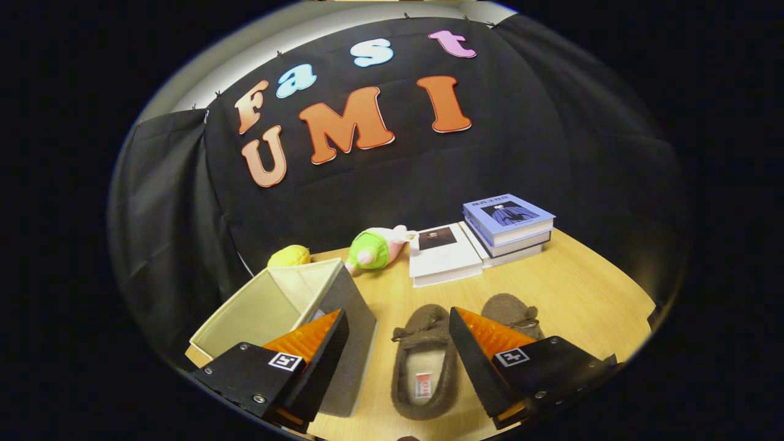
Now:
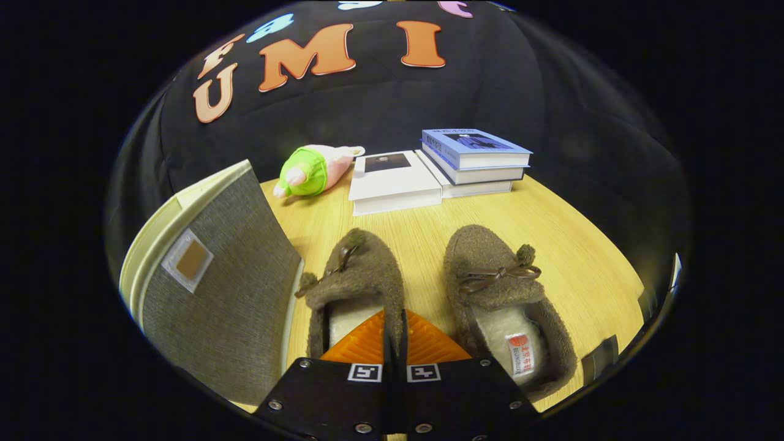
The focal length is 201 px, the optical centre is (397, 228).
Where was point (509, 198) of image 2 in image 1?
[540, 259]
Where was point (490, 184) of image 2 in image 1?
[522, 251]
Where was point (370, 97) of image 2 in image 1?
[415, 172]
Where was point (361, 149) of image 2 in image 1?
[415, 233]
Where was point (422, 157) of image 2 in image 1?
[465, 230]
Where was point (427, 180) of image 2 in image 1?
[470, 256]
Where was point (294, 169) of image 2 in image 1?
[363, 251]
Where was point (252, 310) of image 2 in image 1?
[348, 356]
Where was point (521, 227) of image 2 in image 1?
[546, 284]
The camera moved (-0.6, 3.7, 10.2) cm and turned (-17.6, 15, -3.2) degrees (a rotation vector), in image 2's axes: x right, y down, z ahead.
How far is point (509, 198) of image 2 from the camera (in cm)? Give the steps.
In image 1: (540, 259)
Lens distortion: too large to triangulate
Estimated depth ~ 34.8 cm
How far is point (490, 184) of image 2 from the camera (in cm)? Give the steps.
In image 1: (522, 251)
Lens distortion: too large to triangulate
Estimated depth ~ 35.1 cm
